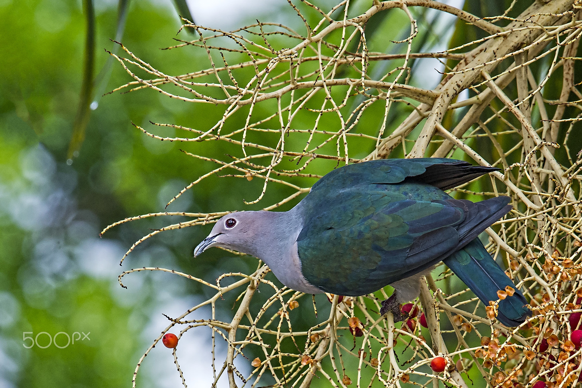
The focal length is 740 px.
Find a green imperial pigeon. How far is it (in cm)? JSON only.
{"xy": [378, 234], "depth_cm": 87.1}
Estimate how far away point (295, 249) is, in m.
0.90
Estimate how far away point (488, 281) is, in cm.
85.4
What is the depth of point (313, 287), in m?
0.89
